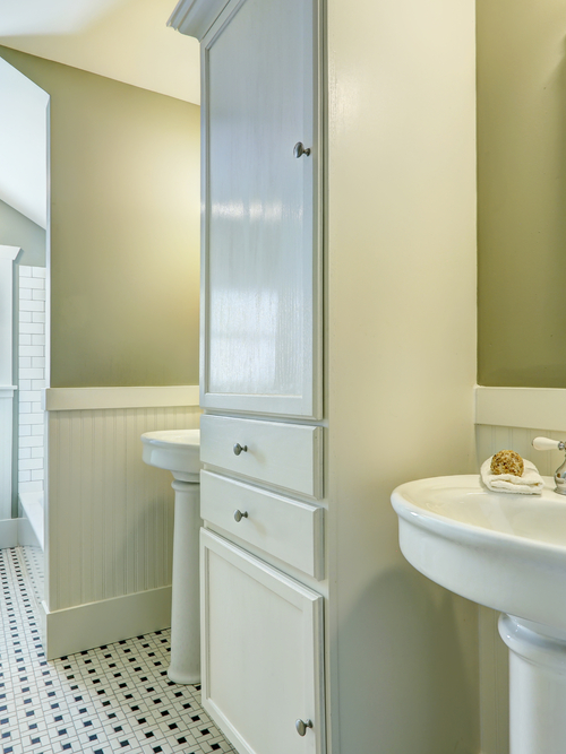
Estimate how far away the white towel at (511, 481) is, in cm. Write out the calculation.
Opposite edges: (480, 476), (543, 480)
True span ≈ 11.8 cm
Span in the image = sqrt((543 - 480)^2 + (480 - 476)^2) = 63 px
Focal length ≈ 530 px
Distance from the camera = focal length * true span / span in the image = 530 * 11.8 / 63 = 99.3 cm
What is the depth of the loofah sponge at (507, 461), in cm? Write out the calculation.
Opposite edges: (490, 463), (524, 463)
True span ≈ 6.5 cm
Span in the image = 524 - 490 = 34 px
Distance from the camera = focal length * true span / span in the image = 530 * 6.5 / 34 = 101.3 cm
